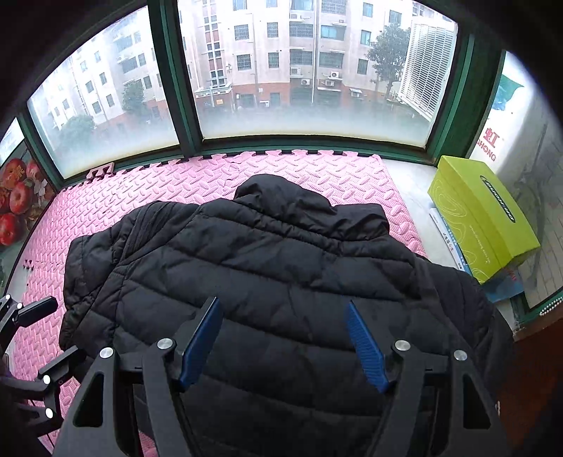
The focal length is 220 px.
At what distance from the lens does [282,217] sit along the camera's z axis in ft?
0.59

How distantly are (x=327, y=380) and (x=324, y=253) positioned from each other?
90 mm

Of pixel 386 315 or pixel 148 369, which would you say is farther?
pixel 386 315

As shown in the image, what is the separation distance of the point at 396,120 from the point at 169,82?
41.0 cm

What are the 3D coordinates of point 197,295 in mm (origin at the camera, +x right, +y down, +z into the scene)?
(-58, 36, 135)

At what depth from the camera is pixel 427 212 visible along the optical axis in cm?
28.2

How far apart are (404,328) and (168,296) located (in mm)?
161

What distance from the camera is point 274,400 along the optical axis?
92 mm

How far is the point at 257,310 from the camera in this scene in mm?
124

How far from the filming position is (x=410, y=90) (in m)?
0.27

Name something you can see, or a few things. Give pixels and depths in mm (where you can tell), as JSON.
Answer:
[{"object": "lime-green box", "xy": [482, 214]}, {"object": "mat", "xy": [148, 197], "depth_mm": 305}]

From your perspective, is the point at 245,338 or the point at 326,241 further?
the point at 326,241

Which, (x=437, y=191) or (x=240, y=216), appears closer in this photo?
(x=240, y=216)

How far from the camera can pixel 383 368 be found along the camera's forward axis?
2.40 inches

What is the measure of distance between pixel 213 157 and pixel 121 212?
0.635ft

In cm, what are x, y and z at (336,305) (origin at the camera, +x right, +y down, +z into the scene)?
(3.3, 4.0, 12.7)

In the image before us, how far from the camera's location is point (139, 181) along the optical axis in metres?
0.33

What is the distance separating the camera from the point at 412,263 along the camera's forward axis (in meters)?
0.15
